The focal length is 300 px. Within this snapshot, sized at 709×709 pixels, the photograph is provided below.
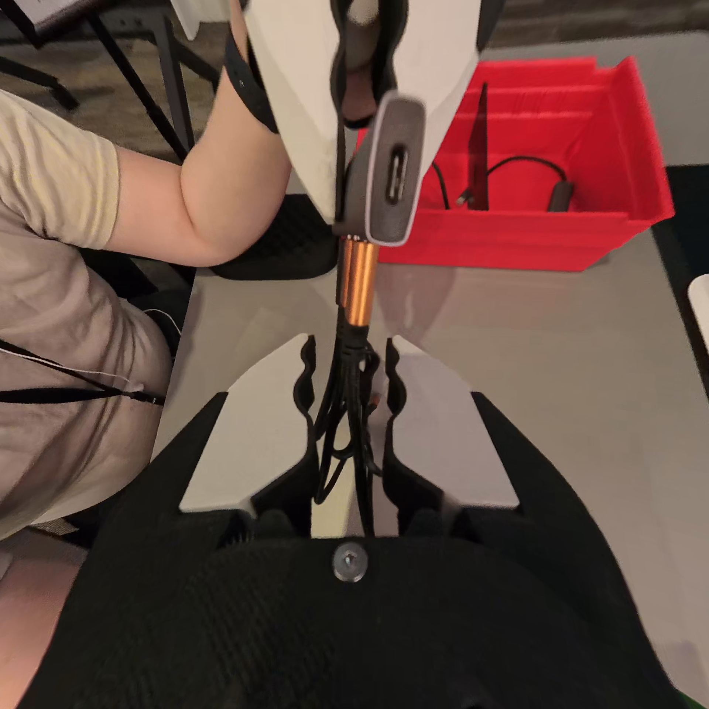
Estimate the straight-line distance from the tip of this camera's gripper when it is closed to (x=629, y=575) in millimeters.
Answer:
332

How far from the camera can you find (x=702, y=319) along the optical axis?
31.8cm

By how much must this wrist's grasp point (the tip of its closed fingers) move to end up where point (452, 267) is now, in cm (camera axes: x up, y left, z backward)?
(10.2, -12.3, -22.5)

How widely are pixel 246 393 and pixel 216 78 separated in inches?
83.63

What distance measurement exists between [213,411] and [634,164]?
434 mm

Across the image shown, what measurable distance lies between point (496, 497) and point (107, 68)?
9.758 feet

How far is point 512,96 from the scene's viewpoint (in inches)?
13.94

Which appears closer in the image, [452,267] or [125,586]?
[125,586]

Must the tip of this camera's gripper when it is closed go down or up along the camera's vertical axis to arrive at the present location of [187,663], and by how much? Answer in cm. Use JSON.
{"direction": "down", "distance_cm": 4.8}

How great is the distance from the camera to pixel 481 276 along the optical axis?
363 mm

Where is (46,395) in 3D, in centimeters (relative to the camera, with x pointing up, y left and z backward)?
(-4.0, 30.1, -29.0)

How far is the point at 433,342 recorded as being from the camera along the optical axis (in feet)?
1.120

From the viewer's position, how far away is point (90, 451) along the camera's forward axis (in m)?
0.351

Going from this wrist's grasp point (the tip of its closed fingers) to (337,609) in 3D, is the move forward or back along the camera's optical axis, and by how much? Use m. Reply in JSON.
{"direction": "back", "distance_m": 0.100}

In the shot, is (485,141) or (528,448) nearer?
(528,448)

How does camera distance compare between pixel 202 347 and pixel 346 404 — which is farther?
pixel 202 347

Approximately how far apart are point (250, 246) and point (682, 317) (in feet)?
1.624

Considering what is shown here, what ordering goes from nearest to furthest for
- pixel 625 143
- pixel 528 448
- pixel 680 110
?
1. pixel 528 448
2. pixel 625 143
3. pixel 680 110

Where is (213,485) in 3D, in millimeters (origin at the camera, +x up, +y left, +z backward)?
(-29, 32, -67)

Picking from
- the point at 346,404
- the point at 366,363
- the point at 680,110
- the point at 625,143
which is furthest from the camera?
the point at 680,110

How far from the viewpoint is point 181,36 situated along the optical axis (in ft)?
6.262

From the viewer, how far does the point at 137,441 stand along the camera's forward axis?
1.340ft

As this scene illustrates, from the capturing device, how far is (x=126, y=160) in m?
0.288

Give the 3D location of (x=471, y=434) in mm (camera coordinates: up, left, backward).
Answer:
(-21, -31, -79)

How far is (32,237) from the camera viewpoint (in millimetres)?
273

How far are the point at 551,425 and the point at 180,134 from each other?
1.558m

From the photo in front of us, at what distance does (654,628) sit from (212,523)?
0.385m
